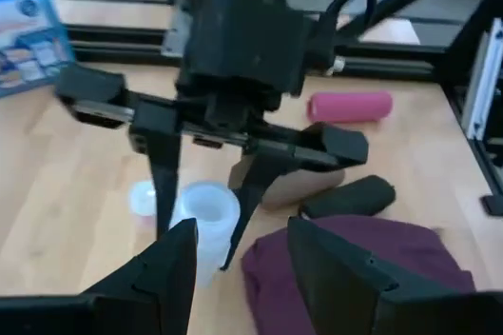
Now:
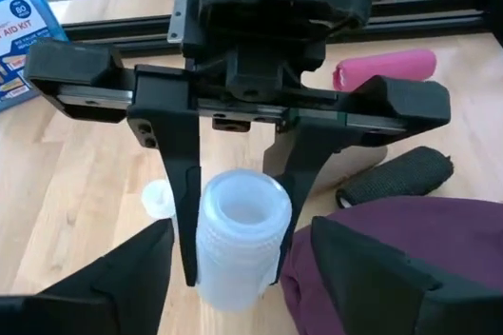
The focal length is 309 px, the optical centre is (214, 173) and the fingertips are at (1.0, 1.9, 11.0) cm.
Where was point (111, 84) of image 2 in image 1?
[117, 101]
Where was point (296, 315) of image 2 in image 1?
[254, 305]
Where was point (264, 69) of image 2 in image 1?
[234, 110]
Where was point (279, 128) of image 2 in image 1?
[243, 151]
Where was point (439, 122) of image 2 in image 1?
[358, 162]
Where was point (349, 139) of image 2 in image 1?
[293, 166]
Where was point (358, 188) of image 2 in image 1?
[318, 205]
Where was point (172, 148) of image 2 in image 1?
[159, 159]
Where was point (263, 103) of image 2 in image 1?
[233, 131]
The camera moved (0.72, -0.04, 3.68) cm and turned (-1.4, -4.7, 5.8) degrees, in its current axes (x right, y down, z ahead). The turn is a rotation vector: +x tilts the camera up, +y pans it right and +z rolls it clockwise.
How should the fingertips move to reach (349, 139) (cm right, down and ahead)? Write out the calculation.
Match in image 1: (293, 166)
Lens distortion: too large to triangulate
Depth by eye ≈ 13.5 cm
Right of the camera = (x − centre x) × depth ÷ focal length = (349 − 214) × 13.5 ÷ 309 = 5.9 cm
Down from the camera = (y − centre y) × depth ÷ focal length = (139 − 173) × 13.5 ÷ 309 = -1.5 cm
Offset = (right, down, depth) − fingertips = (5.9, -1.5, 13.5) − (1.0, 1.9, 11.0) = (4.9, -3.4, 2.5) cm
Between the fingers? no
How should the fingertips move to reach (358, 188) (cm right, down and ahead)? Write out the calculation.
Match in image 1: (318, 205)
Lens distortion: small
Without the rotation = (318, 205) rotated by (1.4, 4.7, -5.8) degrees = (349, 186)
Disparity in x = 349 − 358 = -9 px, too small to triangulate
Depth by eye ≈ 27.8 cm
Right of the camera ≈ 13.1 cm
Down from the camera ≈ 1.4 cm
Offset = (right, down, depth) − fingertips = (13.1, 1.4, 27.8) − (1.0, 1.9, 11.0) = (12.1, -0.5, 16.8) cm
Between the fingers? no
